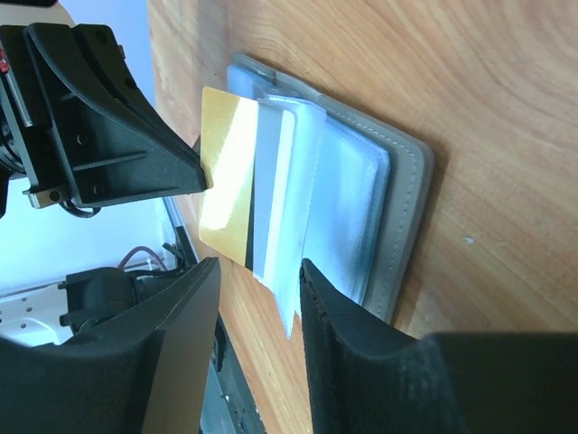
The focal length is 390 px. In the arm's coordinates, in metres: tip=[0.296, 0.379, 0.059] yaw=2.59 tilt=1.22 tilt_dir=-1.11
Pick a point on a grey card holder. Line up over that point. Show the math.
Grey card holder: pixel (412, 158)
Going straight down, the gripper lands at: (323, 252)
Error right in the image ≈ 0.043 m
Error up in the image ≈ 0.046 m
Image right, in the arm's axes = (cos(yaw), sin(yaw)) = (cos(2.59), sin(2.59)) = (-0.852, 0.524)
Image up, in the arm's axes = (-sin(yaw), cos(yaw)) = (-0.524, -0.852)
Move = error right · image right + error up · image up = 0.043 · (-0.852, 0.524) + 0.046 · (-0.524, -0.852) = (-0.061, -0.017) m
New position = tip + move = (0.296, 0.379) + (-0.061, -0.017) = (0.235, 0.362) m
Distance to move = √((-0.061)² + (-0.017)²) = 0.063 m
Lined up before the move (within 0.02 m)? 0.063 ≥ 0.02, so no
